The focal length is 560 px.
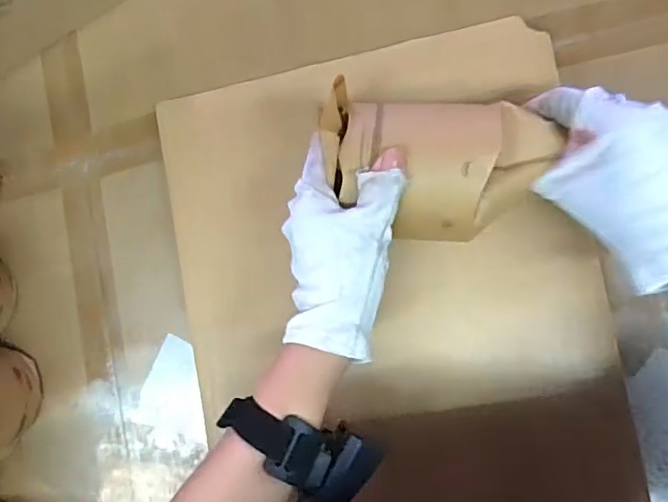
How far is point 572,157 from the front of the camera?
0.367 metres

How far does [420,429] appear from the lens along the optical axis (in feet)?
1.481

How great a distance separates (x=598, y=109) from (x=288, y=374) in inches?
9.52

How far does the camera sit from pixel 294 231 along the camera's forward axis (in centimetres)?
37.0

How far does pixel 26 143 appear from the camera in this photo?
49.7cm

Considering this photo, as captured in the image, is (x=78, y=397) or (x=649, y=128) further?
(x=78, y=397)

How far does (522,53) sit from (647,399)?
27.6cm

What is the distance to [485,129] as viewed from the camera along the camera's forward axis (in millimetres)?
359

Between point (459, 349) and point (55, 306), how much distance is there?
0.353 metres

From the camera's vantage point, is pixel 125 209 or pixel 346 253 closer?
pixel 346 253

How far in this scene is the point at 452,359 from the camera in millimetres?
451

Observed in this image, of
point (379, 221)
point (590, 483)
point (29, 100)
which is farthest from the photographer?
point (29, 100)

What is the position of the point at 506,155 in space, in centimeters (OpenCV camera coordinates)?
(10.6, -6.2, 38.2)

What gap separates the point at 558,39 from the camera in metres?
0.478

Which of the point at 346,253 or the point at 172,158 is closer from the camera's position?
the point at 346,253

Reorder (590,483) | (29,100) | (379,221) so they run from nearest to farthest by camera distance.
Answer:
(379,221), (590,483), (29,100)

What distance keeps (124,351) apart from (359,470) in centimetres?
23.6

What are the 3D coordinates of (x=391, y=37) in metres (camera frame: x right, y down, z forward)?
(0.044, -0.178, 0.474)

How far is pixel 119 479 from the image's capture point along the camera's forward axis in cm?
47.3

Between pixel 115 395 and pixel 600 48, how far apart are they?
0.495 metres

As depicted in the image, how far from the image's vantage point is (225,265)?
45.5 centimetres

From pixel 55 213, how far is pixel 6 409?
0.584 feet

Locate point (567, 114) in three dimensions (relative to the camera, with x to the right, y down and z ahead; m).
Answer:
(0.138, -0.084, 0.368)
